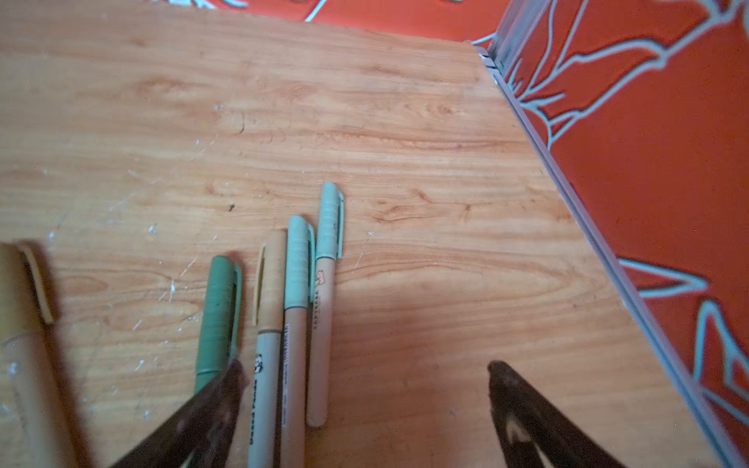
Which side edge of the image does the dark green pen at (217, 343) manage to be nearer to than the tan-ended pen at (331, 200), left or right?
left
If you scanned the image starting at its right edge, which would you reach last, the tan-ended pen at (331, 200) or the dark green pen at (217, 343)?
the dark green pen
